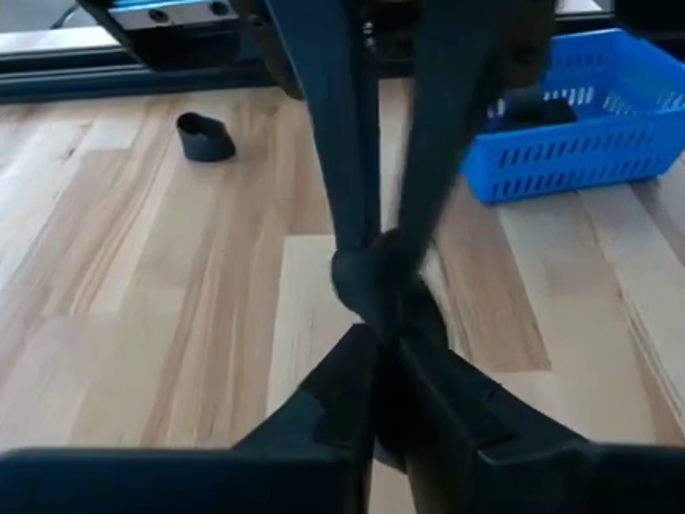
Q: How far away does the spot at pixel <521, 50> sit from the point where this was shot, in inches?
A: 5.1in.
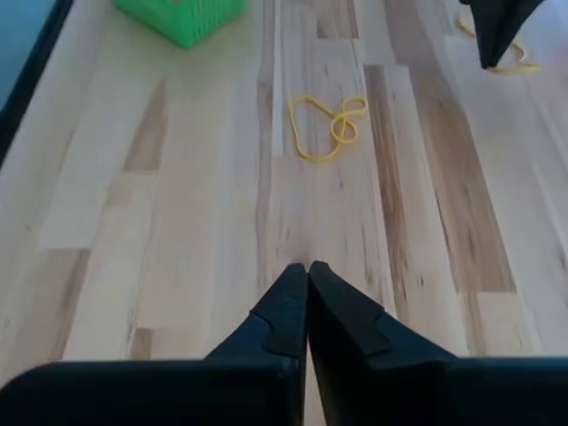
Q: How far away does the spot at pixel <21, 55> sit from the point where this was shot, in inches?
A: 14.9in.
